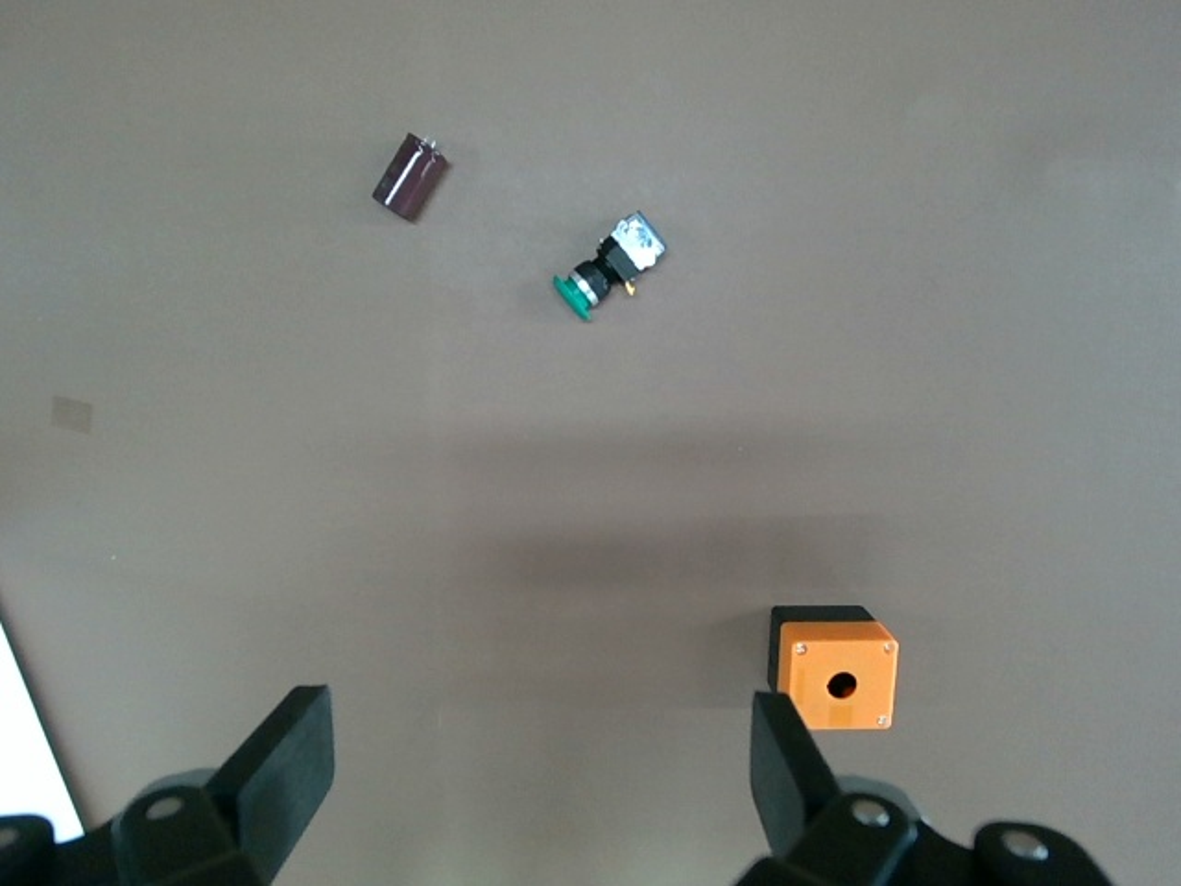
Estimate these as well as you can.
1. In normalised coordinates running from -1 at the left edge to +1 at the right edge, is the orange box @ (835, 656)'s horizontal coordinate negative or positive?
positive
2. Seen from the camera, which direction should I sweep my arm to get from the bolt @ (1023, 844) over to the dark cylindrical capacitor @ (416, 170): right or left?
left
3. If a reach ended at the dark cylindrical capacitor instead of the bolt @ (1023, 844), which way must the arm go to fix it, left or right?
right
4. If this photo were printed on thin paper and viewed from the printed side, on which side would the orange box @ (835, 656) be: left or right?
right
5. If the camera's far clipping plane were pulled steadily inward, which of the bolt @ (1023, 844) or the dark cylindrical capacitor would get clipped first?
the dark cylindrical capacitor
6. If the gripper always grabs whichever remaining object is closest to the camera, would it grab the dark cylindrical capacitor later than the bolt @ (1023, 844)?
yes
